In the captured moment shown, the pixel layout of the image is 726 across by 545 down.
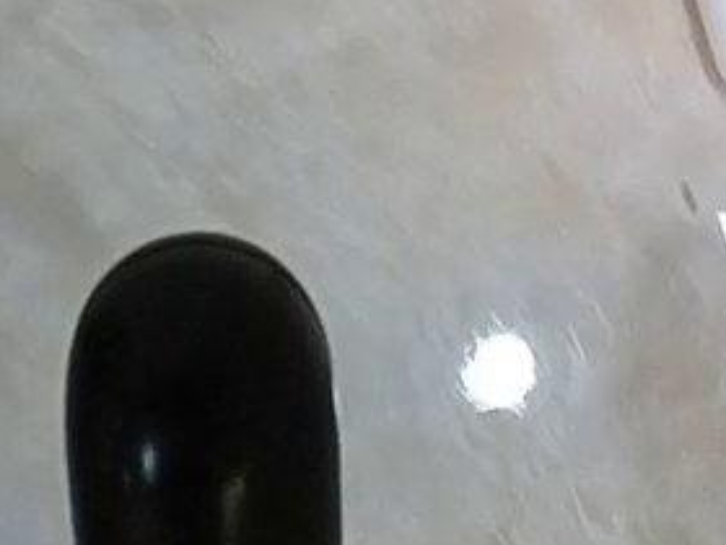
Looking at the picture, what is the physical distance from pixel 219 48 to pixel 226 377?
0.25 m

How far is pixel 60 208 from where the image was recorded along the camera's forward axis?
0.954ft

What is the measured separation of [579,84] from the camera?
295 mm

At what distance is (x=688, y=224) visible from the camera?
0.28 metres

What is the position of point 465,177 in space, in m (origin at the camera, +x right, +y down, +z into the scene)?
(0.034, -0.031, 0.290)

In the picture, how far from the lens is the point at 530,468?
0.890 ft

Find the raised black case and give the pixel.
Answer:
[206,458]

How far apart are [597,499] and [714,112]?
0.14 meters

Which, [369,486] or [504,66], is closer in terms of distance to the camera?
[369,486]

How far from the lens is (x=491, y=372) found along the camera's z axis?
0.28 meters

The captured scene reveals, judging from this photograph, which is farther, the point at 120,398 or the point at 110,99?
the point at 110,99

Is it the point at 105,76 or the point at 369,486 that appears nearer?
the point at 369,486

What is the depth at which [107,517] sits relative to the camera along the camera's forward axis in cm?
6.7

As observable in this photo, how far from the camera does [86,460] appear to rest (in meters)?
0.07

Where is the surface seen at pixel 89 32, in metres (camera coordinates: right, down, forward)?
(-0.099, -0.088, 0.304)

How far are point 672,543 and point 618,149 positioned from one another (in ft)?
0.43

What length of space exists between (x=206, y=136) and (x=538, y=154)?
0.368ft

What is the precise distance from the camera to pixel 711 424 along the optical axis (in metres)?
0.27
